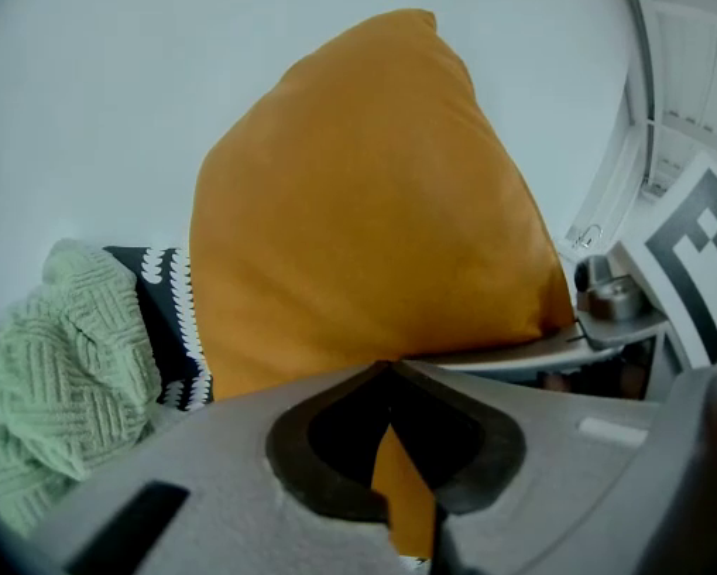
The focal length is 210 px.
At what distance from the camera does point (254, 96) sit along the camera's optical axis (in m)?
0.265

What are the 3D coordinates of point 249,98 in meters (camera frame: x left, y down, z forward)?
(0.198, -0.308, 0.263)

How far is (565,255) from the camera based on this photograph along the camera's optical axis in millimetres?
930

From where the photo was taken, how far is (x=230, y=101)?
0.256 m

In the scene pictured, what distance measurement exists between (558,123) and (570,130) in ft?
0.513

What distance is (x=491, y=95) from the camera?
1.169 feet

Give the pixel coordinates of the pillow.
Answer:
(362, 199)

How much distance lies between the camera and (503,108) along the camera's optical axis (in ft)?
1.266

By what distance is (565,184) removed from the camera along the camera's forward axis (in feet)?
2.303

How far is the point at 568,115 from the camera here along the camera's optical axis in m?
0.439

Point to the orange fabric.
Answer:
[402, 496]

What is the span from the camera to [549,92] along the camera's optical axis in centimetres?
36.6

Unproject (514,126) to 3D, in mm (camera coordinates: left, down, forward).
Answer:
(-466, -487, 431)
